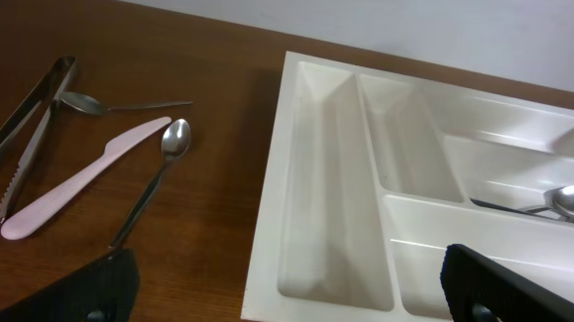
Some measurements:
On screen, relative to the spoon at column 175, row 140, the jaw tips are lower.
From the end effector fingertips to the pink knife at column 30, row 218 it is 234 mm.
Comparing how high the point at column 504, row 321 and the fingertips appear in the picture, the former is lower.
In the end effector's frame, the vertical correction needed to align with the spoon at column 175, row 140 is 55 mm down.
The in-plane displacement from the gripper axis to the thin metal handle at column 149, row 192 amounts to 123 mm to the left and 82 mm down.
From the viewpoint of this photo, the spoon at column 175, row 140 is 307 mm away.
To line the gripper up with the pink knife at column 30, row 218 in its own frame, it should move 190 mm to the left and 75 mm down.
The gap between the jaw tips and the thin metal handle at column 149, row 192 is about 217 mm.
